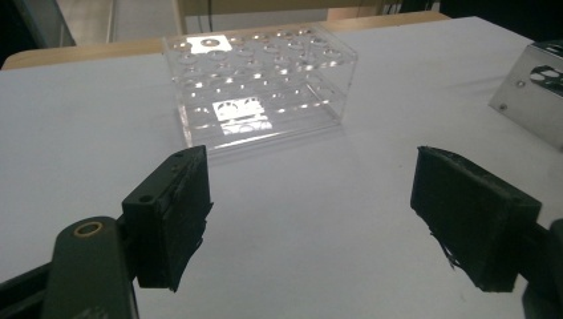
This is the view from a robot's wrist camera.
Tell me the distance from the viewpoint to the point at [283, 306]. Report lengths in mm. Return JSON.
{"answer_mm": 168}
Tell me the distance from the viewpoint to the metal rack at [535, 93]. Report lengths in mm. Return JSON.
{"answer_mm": 294}
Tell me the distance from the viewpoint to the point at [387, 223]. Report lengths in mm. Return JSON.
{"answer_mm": 214}
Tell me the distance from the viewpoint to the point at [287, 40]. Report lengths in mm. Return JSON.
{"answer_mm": 264}
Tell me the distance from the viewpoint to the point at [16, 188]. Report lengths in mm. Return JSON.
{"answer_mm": 216}
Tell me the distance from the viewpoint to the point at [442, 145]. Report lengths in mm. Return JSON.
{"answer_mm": 282}
